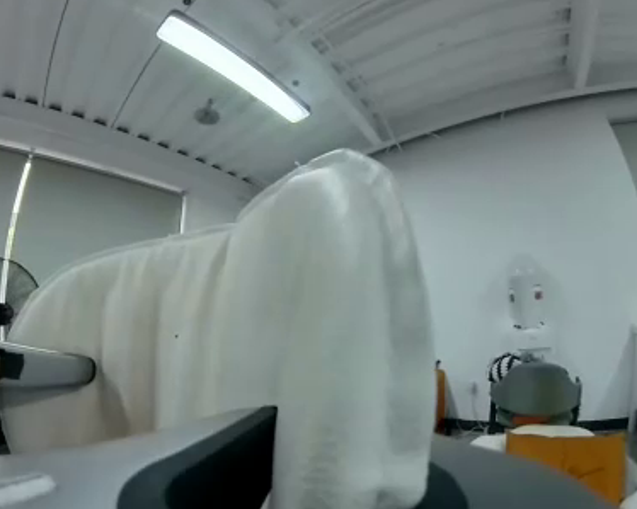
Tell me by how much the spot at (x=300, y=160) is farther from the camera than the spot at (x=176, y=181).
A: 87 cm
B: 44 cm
B: 44 cm
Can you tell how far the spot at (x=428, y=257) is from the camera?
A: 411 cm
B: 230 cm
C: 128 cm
B: 230 cm
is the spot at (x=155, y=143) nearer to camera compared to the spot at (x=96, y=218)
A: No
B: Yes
A: No
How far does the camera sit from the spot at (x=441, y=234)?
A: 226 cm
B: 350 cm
A: 226 cm
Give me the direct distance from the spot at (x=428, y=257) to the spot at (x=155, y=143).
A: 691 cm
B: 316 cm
B: 316 cm
